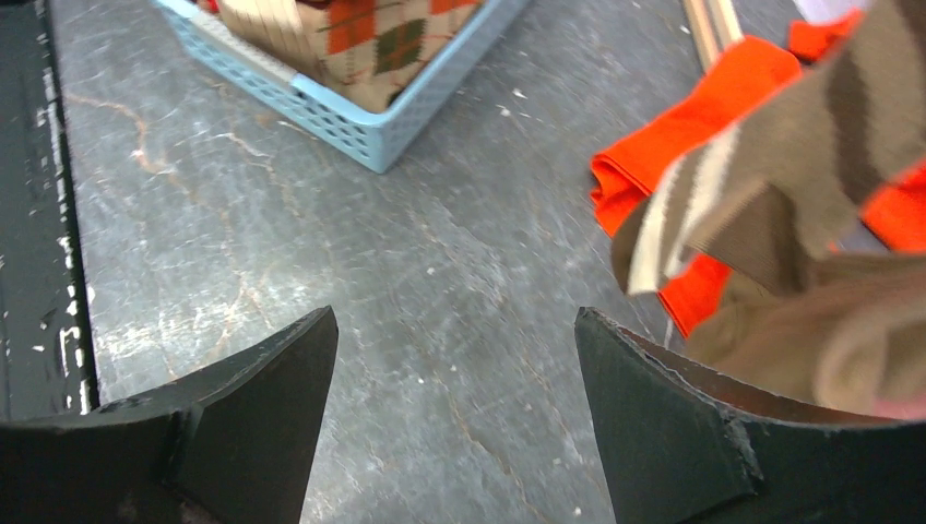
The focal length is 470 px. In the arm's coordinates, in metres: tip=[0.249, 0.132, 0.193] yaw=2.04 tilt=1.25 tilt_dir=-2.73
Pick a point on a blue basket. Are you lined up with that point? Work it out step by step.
Blue basket: pixel (371, 135)
Where the gripper would land, going straight down: (413, 382)
Offset right in the picture ≈ -0.038 m
Offset up in the picture ≈ 0.151 m
Picture right, in the arm's axes = (cos(yaw), sin(yaw)) = (cos(2.04), sin(2.04)) = (-0.452, 0.892)
Picture up, in the arm's axes = (-sin(yaw), cos(yaw)) = (-0.892, -0.452)
Move = offset right · picture right + offset up · picture up = -0.038 · (-0.452, 0.892) + 0.151 · (-0.892, -0.452) = (-0.118, -0.102) m
New position = tip + move = (0.249, 0.132) + (-0.118, -0.102) = (0.131, 0.030) m
Distance to move = √((-0.118)² + (-0.102)²) = 0.156 m
Lined up (within 0.02 m)? 0.156 ≥ 0.02, so no
